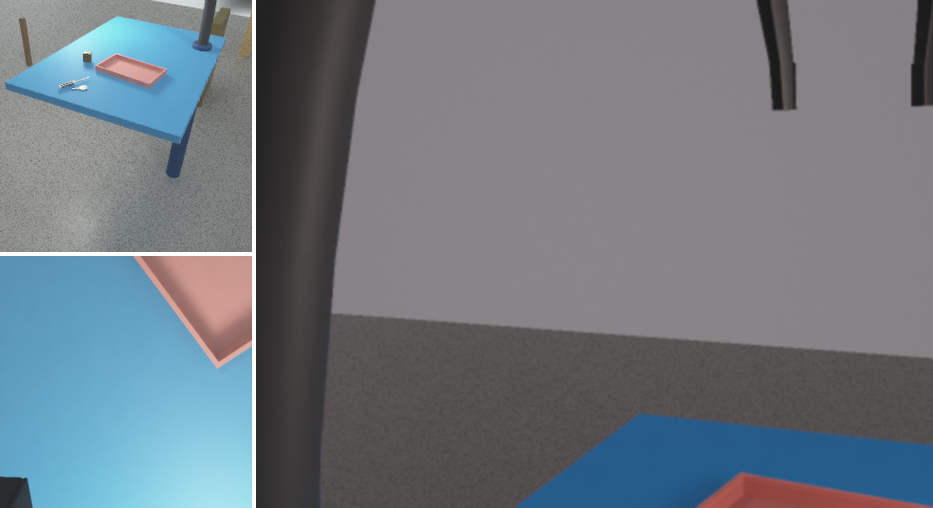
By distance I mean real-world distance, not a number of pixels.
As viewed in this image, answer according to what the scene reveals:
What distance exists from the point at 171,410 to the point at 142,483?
11.5cm

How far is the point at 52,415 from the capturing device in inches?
18.96

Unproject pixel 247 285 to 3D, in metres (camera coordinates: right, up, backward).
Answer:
(0.123, 0.098, -0.392)

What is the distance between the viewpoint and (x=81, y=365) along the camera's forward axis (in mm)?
450

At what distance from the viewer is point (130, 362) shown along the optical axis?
44.4 centimetres

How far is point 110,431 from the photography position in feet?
1.590

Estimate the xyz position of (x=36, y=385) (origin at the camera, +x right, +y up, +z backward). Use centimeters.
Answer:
(-10.1, -0.4, -46.5)

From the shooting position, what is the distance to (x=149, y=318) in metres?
0.420

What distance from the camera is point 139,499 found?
1.730ft

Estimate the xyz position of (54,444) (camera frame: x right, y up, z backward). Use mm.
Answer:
(-87, -77, -500)

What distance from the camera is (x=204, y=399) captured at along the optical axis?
1.494 ft

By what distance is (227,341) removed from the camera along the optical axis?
1.377 ft

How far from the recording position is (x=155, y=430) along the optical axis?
47.9cm

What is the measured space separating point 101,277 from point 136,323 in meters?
0.059
